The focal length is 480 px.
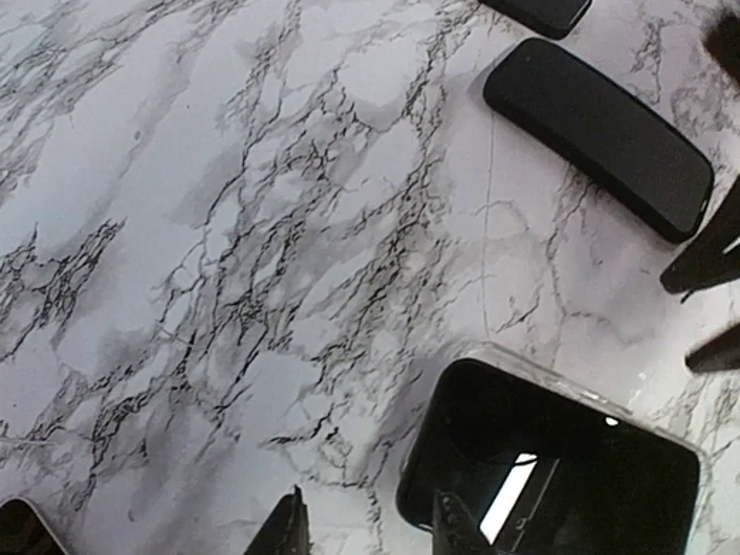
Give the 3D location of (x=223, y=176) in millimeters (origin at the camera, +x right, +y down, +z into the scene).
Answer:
(-76, -52, 236)

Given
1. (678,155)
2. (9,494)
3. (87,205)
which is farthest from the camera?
(678,155)

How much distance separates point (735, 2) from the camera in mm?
352

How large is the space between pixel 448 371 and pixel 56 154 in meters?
0.250

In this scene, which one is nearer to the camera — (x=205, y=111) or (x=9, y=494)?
(x=9, y=494)

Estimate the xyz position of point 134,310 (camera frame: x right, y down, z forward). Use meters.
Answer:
(-0.112, 0.016, 0.209)

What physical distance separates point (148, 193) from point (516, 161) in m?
0.198

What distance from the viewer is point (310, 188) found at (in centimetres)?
23.6

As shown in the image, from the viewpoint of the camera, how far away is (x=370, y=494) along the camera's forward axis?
0.188 meters

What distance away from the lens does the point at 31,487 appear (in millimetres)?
175

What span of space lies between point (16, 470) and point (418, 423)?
0.643 ft

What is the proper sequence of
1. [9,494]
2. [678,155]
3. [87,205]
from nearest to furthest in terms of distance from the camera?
1. [9,494]
2. [87,205]
3. [678,155]

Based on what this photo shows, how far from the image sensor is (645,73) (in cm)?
28.7

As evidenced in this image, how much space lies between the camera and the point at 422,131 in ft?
0.828

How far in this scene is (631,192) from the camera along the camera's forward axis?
0.235 meters

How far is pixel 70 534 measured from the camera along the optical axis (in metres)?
0.170

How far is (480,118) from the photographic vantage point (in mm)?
258

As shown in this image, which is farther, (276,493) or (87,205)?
(87,205)

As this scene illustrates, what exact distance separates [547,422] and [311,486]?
0.102 m

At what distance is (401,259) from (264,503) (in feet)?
0.414

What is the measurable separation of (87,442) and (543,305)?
225 mm

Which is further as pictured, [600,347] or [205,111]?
[205,111]

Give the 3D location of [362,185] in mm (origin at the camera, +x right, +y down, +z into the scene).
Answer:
(-4, -46, 238)
